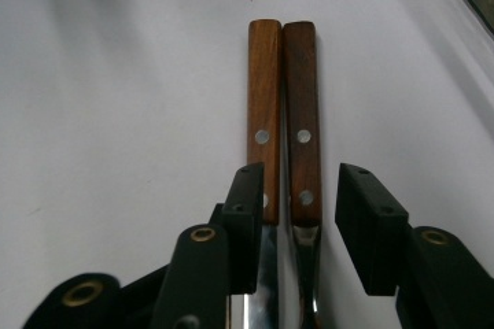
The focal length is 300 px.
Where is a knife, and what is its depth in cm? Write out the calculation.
Location: (302, 129)
Edges: (290, 175), (320, 174)
Size in the image = √((320 - 290)² + (175 - 174)²) = 30 px
True size ≈ 1.3 cm
Depth = focal length · true size / size in the image = 300 · 1.3 / 30 = 13.0 cm
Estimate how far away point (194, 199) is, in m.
0.136
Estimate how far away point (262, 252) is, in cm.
11.4
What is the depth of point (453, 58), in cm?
14.7
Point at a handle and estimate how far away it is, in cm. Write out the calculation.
Location: (264, 54)
Edges: (249, 122), (279, 122)
Size in the image = 279 - 249 = 30 px
True size ≈ 1.4 cm
Depth = focal length · true size / size in the image = 300 · 1.4 / 30 = 14.0 cm
